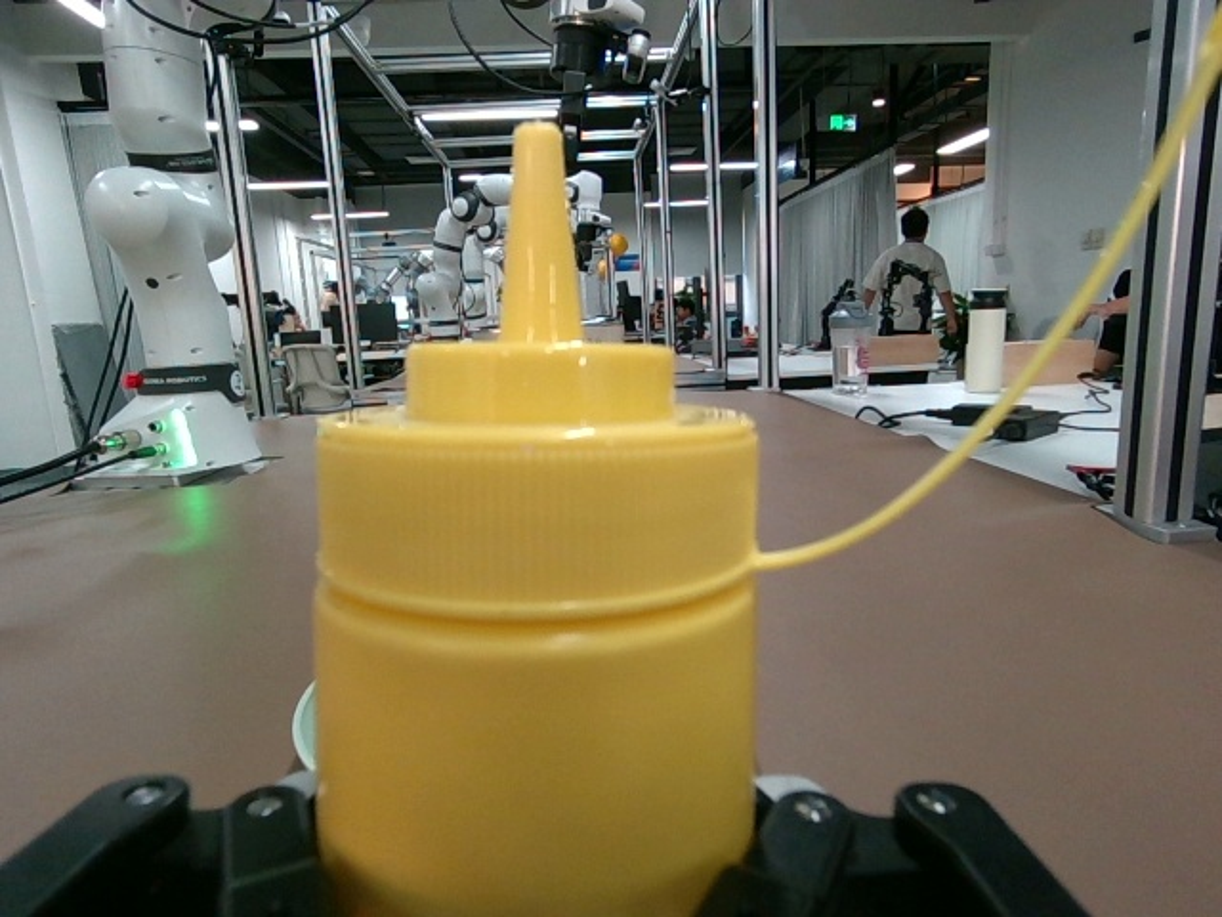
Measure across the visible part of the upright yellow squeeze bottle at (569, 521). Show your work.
True span ≈ 5.5 cm
Edges: (319, 521), (755, 521)
Apparent span = 755 - 319 = 436 px
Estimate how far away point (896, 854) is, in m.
0.099
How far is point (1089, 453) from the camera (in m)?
0.875
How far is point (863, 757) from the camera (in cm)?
30.3
